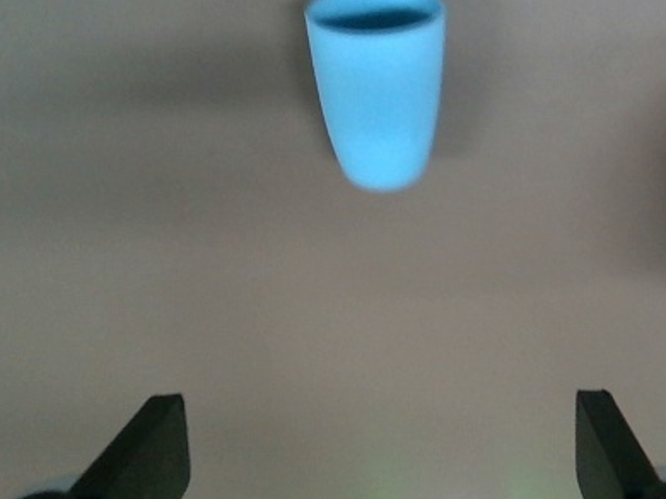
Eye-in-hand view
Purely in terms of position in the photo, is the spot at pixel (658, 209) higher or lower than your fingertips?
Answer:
higher
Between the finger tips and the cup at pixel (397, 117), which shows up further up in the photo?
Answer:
the cup at pixel (397, 117)
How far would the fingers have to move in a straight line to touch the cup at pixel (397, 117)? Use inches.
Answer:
8.6
